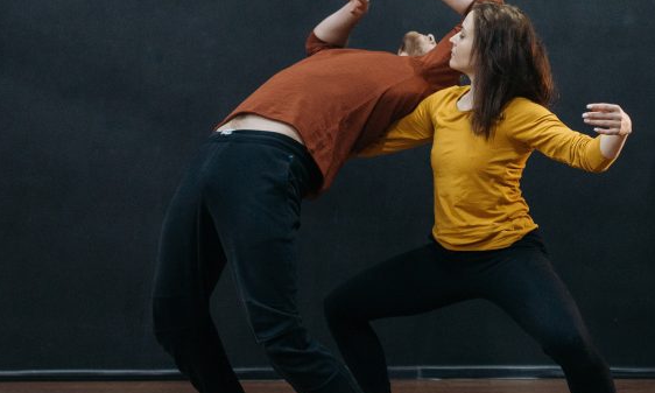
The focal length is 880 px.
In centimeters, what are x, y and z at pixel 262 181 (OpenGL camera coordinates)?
(-15, 4, -212)

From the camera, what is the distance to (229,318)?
3.48 metres

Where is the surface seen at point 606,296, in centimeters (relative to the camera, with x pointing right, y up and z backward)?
(107, -39, -331)

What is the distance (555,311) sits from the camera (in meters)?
2.01

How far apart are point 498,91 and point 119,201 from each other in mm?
1857

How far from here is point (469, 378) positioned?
3342mm

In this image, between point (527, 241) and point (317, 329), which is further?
point (317, 329)

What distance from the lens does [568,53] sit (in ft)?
10.9

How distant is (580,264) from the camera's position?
10.9 ft

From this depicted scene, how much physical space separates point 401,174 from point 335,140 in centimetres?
120

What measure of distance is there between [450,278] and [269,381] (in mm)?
1362

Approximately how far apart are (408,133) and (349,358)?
2.08ft

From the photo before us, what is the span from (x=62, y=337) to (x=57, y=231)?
1.34 feet

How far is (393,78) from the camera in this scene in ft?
7.59

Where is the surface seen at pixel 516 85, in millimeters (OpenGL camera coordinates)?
(479, 280, -2184)

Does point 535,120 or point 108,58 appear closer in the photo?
point 535,120

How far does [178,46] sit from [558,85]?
4.88 feet

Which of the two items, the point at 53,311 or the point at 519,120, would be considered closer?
the point at 519,120

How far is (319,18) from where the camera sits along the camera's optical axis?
342 cm

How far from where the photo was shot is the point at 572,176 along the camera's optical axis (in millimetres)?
3332

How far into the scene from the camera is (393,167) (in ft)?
11.1
